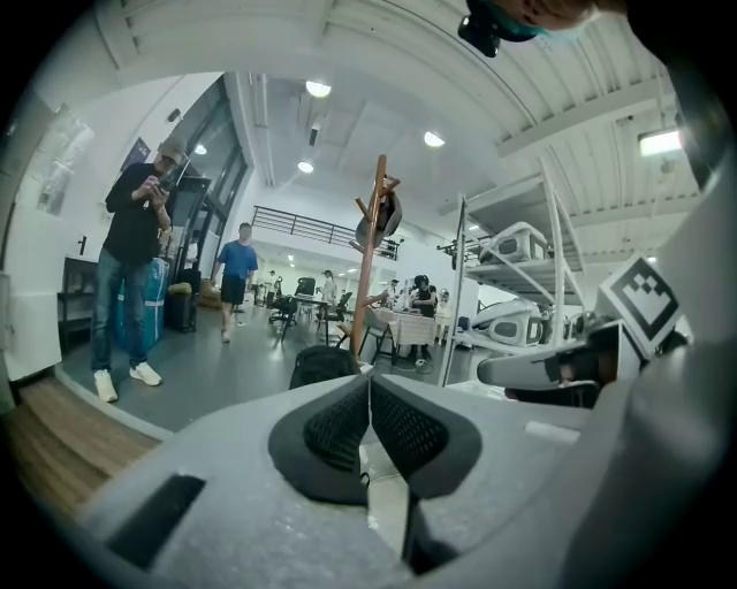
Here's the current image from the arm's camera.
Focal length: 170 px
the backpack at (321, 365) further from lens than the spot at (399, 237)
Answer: No
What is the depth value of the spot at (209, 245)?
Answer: Approx. 339.3 centimetres
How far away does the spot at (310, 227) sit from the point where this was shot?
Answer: Approx. 595.9 centimetres
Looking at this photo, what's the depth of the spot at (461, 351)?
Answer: Approx. 388.2 centimetres
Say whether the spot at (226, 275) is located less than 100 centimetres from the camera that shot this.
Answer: No
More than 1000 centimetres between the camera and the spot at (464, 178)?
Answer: No
